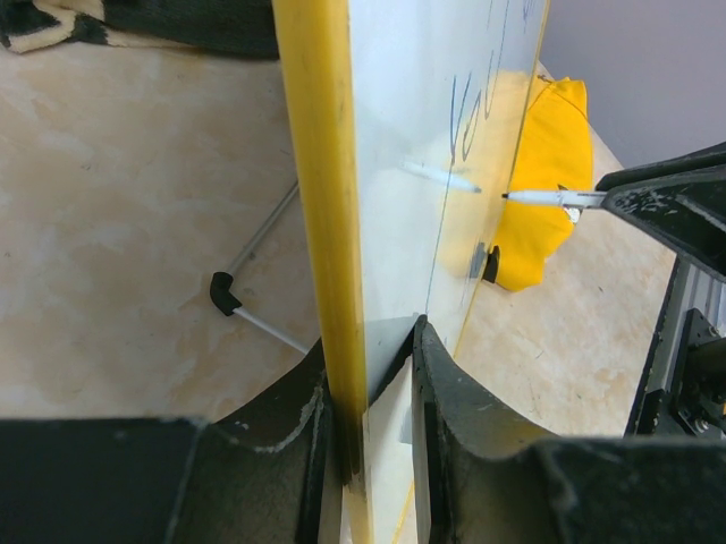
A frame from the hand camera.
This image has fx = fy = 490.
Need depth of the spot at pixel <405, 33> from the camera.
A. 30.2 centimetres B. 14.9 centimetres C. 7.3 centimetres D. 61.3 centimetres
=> C.
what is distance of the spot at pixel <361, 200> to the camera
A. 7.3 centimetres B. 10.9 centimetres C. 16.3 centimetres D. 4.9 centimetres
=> A.
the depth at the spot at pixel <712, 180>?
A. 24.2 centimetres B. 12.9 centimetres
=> A.
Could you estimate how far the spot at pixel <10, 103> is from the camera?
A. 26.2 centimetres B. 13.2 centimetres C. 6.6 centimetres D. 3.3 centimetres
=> A.
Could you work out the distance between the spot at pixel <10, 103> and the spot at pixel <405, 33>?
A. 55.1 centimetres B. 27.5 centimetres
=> B.
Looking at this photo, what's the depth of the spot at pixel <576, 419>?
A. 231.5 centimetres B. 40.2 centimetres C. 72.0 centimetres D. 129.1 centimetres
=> B.
